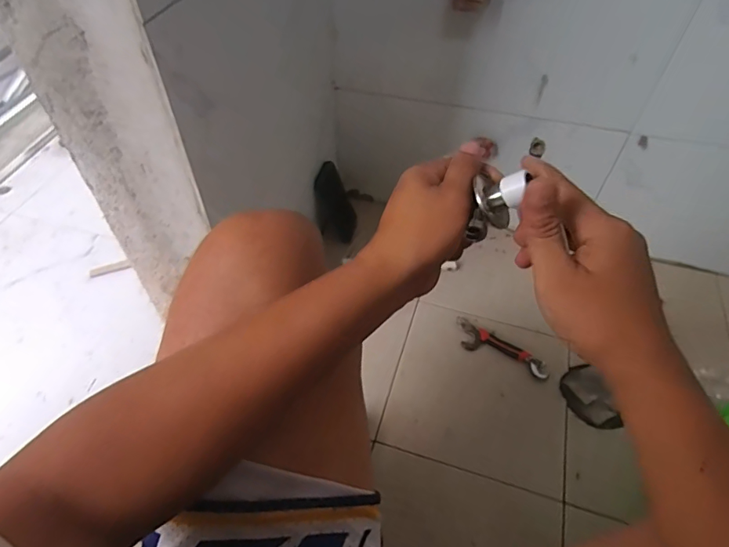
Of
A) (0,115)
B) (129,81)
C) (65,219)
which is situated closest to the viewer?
(129,81)

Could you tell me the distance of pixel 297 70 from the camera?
73.3 centimetres

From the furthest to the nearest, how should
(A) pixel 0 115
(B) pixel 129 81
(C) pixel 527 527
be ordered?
1. (A) pixel 0 115
2. (C) pixel 527 527
3. (B) pixel 129 81

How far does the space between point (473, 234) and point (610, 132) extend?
2.160 ft

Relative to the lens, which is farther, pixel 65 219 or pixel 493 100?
pixel 65 219

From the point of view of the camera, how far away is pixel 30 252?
3.145 feet

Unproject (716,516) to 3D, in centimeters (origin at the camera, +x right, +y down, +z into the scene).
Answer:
(18.2, 12.6, 23.4)

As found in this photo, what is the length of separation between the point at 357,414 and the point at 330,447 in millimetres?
46

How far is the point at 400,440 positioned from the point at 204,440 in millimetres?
523

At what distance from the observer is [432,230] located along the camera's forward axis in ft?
1.021

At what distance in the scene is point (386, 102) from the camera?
915mm

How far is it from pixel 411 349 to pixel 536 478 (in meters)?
0.290

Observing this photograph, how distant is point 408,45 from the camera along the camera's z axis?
32.10 inches

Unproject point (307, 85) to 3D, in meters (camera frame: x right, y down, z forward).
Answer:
(-0.096, -0.317, 0.766)

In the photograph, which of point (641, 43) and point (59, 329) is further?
point (59, 329)

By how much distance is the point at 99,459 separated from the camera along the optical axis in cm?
25.5

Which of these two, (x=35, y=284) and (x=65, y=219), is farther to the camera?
(x=65, y=219)

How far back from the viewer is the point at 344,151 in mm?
1005

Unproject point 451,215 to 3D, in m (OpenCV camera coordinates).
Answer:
(0.060, -0.040, 0.311)

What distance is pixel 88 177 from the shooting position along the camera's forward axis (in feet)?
1.792

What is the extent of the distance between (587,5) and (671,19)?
119mm

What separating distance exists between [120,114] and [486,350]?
0.689 meters

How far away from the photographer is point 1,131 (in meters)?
1.148
